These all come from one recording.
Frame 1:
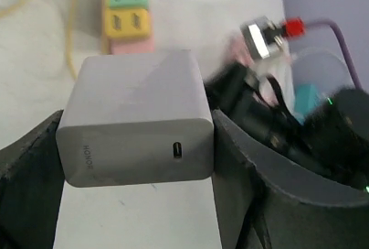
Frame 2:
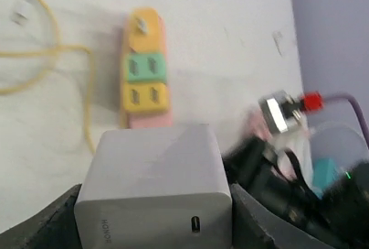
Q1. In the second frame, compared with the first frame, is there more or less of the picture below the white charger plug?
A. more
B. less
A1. B.

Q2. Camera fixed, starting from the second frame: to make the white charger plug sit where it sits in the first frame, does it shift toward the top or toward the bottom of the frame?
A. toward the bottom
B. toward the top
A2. B.

